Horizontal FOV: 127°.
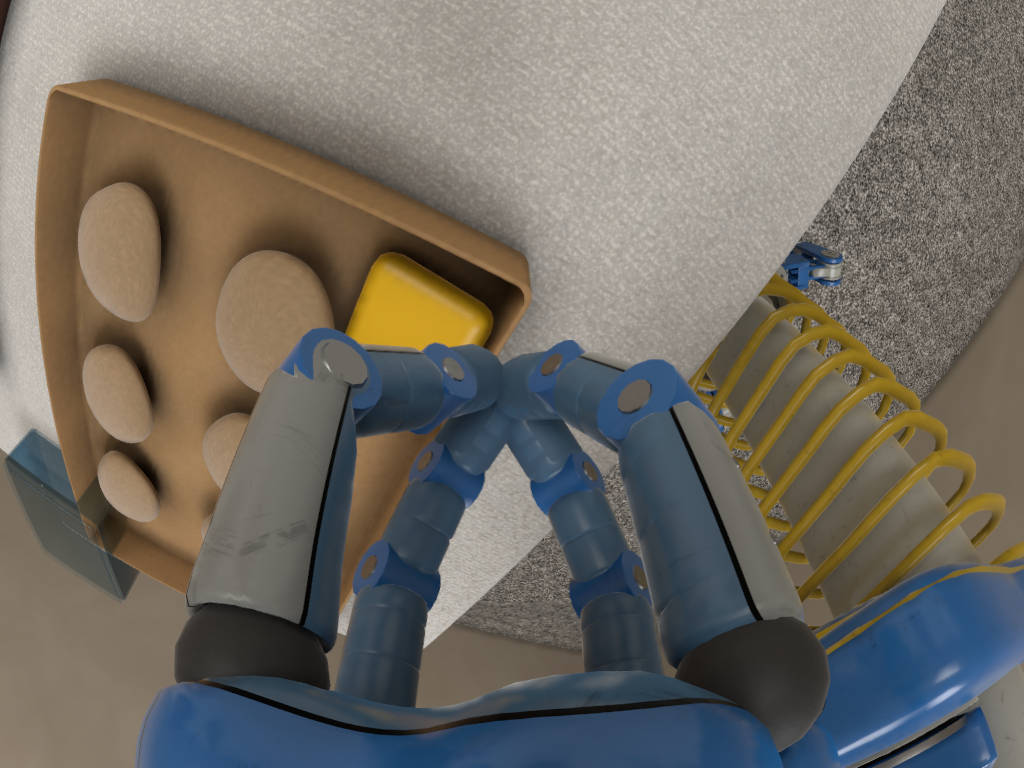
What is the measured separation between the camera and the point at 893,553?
0.303 metres

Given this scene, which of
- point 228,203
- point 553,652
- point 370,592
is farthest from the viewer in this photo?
point 553,652

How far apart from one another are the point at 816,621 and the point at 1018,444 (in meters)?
0.951

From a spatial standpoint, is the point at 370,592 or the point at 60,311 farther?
the point at 60,311

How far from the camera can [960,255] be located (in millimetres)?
919

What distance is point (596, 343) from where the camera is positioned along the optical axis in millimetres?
285

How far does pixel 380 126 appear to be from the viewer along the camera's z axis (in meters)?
0.211

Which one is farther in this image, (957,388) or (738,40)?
(957,388)

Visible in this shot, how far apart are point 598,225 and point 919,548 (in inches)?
13.77

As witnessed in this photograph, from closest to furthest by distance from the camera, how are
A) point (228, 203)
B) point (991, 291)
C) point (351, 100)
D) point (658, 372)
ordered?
1. point (658, 372)
2. point (351, 100)
3. point (228, 203)
4. point (991, 291)

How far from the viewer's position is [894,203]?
86.7cm

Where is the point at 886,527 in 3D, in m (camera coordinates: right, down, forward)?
(0.354, 0.136, 0.322)

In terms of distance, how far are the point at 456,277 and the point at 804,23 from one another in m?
0.258

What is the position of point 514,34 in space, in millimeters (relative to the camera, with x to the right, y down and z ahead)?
(1, -174, 185)

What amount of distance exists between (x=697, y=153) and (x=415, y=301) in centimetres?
17.3

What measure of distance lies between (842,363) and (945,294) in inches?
46.91

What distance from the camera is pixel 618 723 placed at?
0.080 feet

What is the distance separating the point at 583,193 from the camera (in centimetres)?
23.3

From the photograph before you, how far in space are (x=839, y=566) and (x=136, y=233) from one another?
0.635 metres

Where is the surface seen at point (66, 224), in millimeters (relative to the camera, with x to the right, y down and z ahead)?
(-315, -113, 204)

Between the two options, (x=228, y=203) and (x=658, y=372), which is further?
(x=228, y=203)

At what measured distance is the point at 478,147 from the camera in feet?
0.720

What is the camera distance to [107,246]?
197 millimetres
